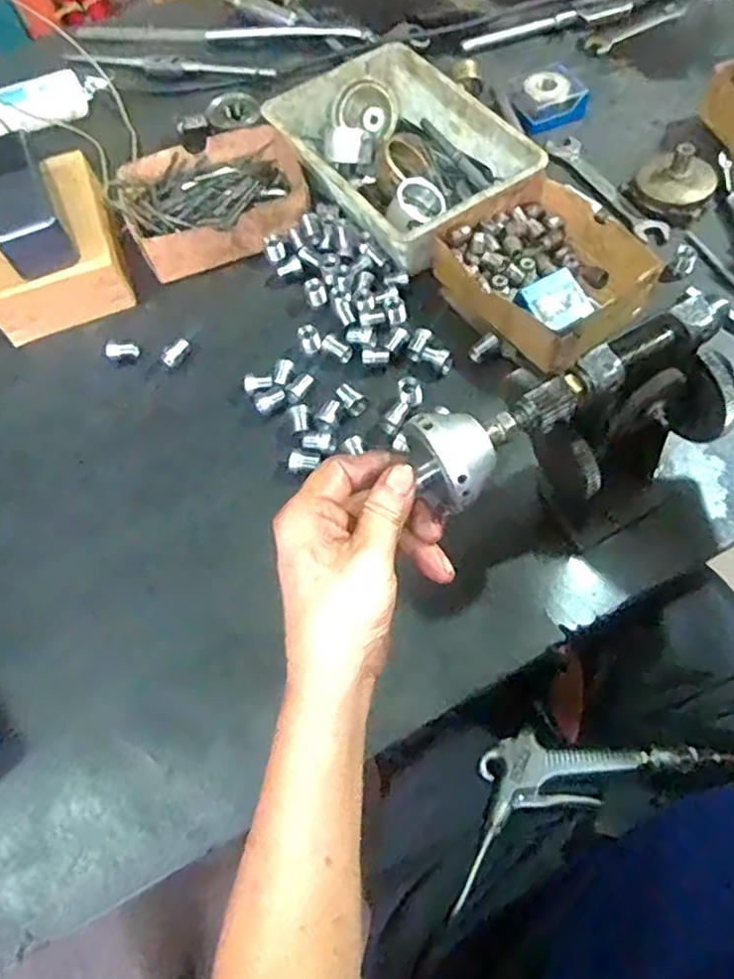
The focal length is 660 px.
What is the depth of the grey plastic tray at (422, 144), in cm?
65.5
